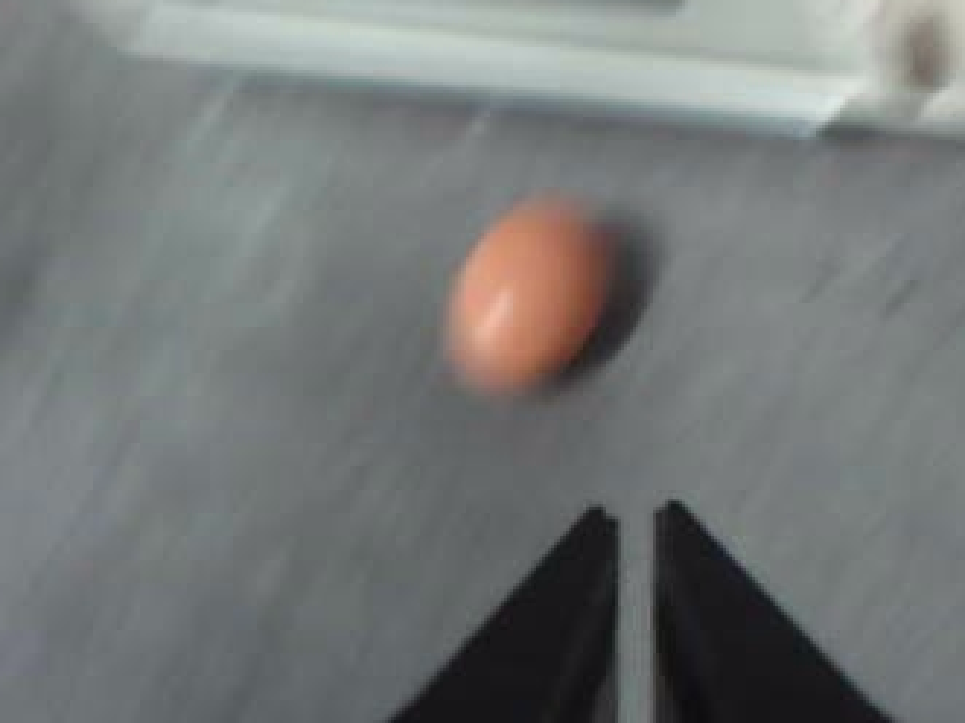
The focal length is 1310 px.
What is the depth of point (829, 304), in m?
0.382
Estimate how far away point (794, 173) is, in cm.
41.1
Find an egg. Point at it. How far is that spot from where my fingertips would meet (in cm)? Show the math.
Where the fingertips would meet: pixel (640, 544), depth ~ 12.3 cm
Egg: pixel (532, 290), depth ~ 37.8 cm
Ahead = object depth - fingertip depth = 37.8 - 12.3 = 25.5 cm
Right of the fingertips ~ -2.9 cm
Down from the fingertips ~ -1.2 cm
Distance = sqrt(ahead**2 + right**2 + down**2) = sqrt(25.5**2 + (-2.9)**2 + (-1.2)**2) = 25.7 cm
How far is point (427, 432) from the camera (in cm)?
40.6
